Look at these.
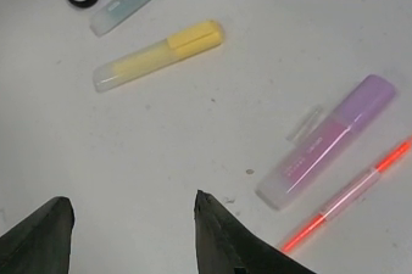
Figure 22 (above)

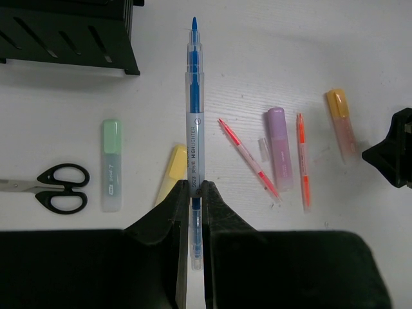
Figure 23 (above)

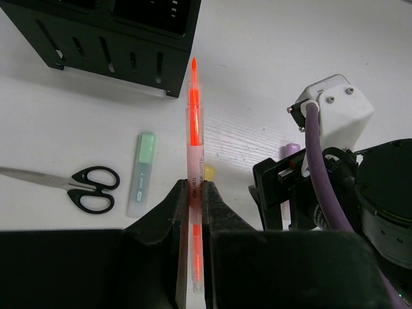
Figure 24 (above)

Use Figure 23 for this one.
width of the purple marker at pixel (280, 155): 0.02 m
